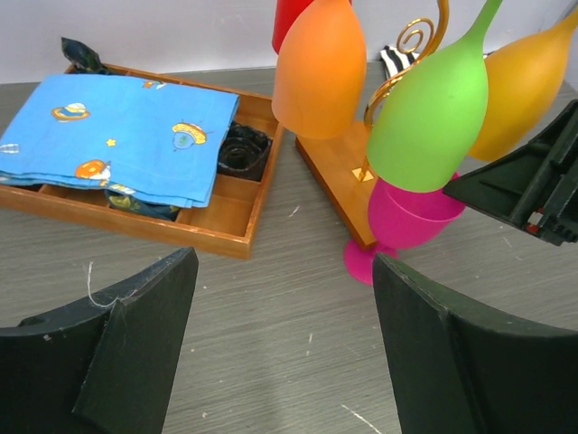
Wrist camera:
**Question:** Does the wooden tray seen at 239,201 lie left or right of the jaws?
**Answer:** left

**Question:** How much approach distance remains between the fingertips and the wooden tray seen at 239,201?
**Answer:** about 0.248 m

